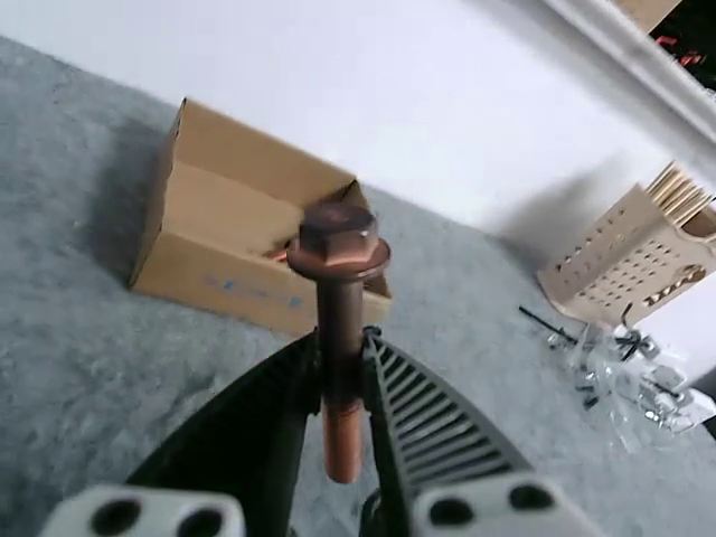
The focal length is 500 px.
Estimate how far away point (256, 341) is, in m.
0.312
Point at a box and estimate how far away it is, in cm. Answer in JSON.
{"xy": [235, 189], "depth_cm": 40.8}
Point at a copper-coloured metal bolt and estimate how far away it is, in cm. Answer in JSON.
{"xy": [337, 252], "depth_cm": 9.9}
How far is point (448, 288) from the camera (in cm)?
49.2
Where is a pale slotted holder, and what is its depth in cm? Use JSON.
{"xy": [638, 260], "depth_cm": 55.8}
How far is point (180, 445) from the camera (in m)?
0.091
